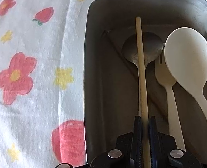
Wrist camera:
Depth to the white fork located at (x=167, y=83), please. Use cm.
Approximately 14.8cm
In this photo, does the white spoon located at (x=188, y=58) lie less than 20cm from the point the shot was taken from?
Yes
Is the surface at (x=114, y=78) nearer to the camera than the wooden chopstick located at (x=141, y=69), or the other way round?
The wooden chopstick located at (x=141, y=69)
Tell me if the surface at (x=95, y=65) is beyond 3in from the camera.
Yes
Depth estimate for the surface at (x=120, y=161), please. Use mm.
Approximately 77mm
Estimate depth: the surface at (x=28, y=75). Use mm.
Approximately 192mm
